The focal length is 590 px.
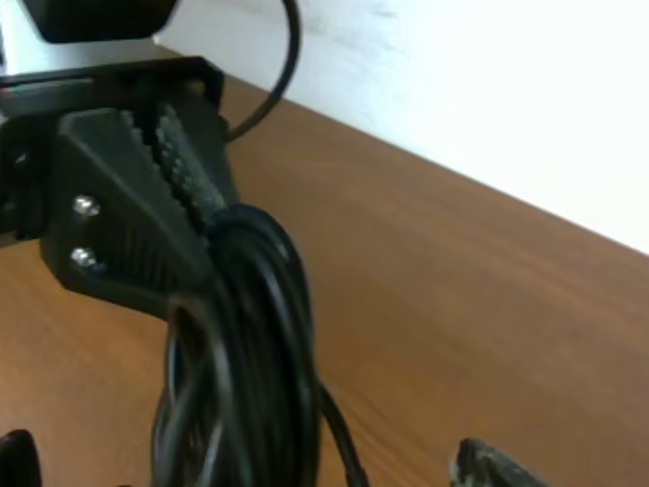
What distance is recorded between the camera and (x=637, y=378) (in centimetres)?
55.4

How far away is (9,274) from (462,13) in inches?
23.22

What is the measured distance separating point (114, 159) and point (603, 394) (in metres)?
0.503

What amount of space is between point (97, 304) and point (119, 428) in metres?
0.152

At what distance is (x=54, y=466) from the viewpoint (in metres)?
0.432

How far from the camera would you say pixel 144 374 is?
507 mm

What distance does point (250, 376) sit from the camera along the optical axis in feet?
0.391

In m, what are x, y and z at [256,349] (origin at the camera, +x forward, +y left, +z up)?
(0.125, 0.015, -0.023)

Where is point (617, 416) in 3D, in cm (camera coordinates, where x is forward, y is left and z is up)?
(52.0, -24.3, -14.5)

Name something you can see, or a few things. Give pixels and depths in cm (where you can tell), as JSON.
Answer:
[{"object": "pale wall", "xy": [615, 90], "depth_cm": 63.9}, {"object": "cables", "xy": [240, 376]}]

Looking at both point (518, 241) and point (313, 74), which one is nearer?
point (518, 241)

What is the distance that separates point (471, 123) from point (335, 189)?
188 mm

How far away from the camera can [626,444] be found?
1.636ft

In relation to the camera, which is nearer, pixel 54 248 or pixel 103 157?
pixel 103 157

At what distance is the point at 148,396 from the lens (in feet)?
1.608

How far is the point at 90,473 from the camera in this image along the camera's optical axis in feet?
1.411

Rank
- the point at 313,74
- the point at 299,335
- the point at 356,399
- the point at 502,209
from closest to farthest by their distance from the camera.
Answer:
the point at 299,335
the point at 356,399
the point at 502,209
the point at 313,74

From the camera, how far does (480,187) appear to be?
78.0 centimetres
